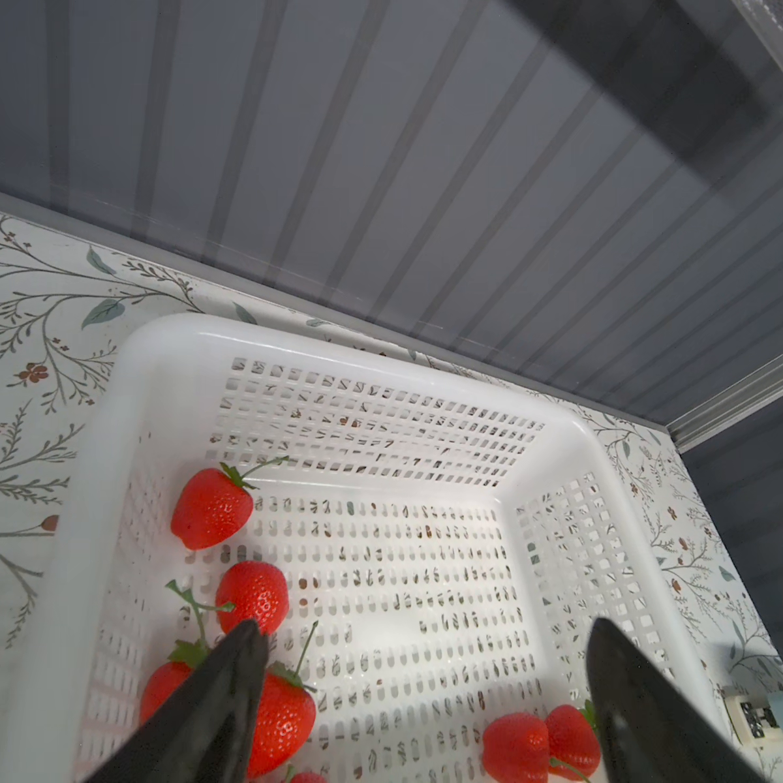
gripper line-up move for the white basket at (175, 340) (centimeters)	12 left and 1 up
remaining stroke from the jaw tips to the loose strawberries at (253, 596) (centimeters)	10
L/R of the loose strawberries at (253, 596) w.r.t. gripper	left
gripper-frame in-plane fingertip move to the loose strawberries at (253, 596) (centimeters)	9 left and 11 down
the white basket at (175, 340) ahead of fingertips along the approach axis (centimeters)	14
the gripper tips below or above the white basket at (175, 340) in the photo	below
